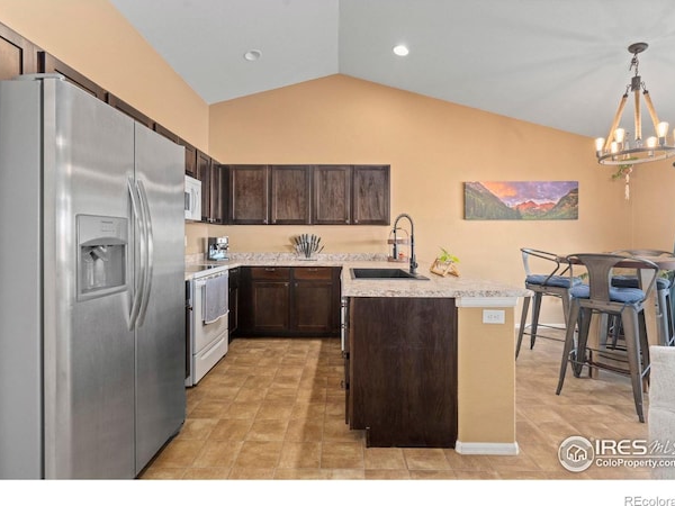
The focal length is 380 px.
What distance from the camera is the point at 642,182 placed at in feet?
16.8

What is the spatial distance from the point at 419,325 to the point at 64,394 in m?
1.64

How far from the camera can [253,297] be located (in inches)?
186

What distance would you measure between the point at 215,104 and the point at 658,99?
5255mm

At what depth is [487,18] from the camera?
3.45m

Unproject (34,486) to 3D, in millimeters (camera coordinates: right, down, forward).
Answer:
(-446, 343, 564)

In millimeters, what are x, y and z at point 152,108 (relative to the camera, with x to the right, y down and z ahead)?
(-1780, -1390, 3692)

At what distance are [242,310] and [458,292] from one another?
323 cm

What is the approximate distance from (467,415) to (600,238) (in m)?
4.42

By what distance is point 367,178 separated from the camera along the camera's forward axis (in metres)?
5.10

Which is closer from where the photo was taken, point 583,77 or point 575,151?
point 583,77

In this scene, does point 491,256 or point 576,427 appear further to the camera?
point 491,256

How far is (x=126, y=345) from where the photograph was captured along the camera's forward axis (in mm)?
1730

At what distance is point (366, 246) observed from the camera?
17.4ft

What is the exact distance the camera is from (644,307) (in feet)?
9.73

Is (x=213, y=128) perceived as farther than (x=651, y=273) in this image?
Yes

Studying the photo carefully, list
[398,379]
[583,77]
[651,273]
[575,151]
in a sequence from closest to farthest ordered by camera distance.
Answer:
[398,379]
[651,273]
[583,77]
[575,151]

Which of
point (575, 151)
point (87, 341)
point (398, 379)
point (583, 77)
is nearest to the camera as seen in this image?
point (87, 341)

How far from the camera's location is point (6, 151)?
140cm

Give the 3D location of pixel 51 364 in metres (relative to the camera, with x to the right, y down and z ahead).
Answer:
(-1.04, 0.41, 1.39)

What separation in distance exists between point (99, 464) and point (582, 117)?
18.9ft

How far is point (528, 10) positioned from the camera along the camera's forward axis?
3.23 m

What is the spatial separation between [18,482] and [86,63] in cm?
304
